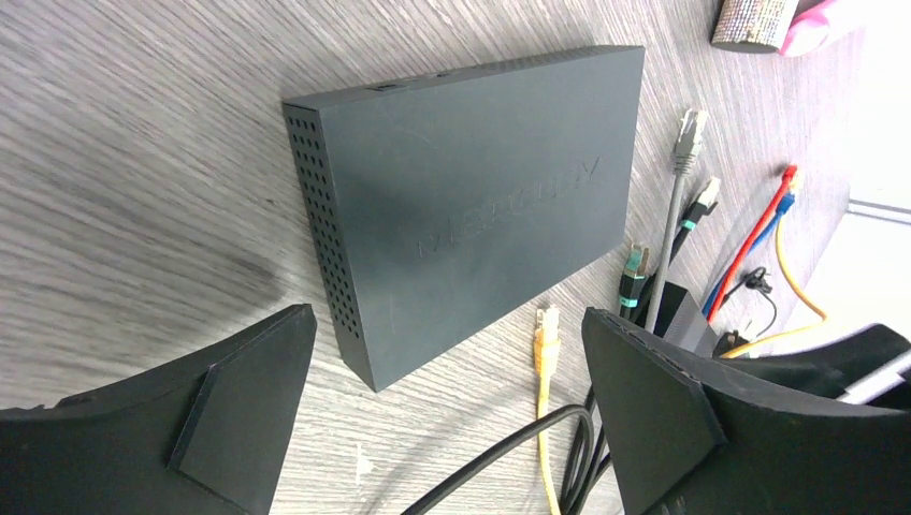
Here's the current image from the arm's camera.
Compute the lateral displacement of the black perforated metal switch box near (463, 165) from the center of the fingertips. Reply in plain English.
I'd say 0.6 cm to the right.
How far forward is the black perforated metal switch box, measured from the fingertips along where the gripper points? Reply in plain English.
4.3 cm or so.
